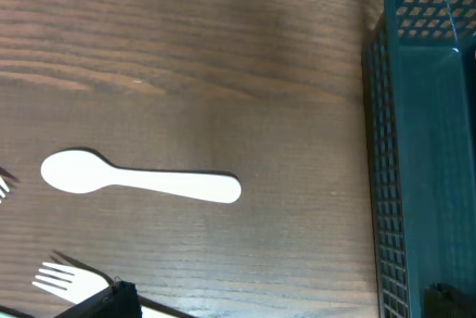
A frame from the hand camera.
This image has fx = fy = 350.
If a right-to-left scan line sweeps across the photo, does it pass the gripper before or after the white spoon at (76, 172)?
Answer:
before
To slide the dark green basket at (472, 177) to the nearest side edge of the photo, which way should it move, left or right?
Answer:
right
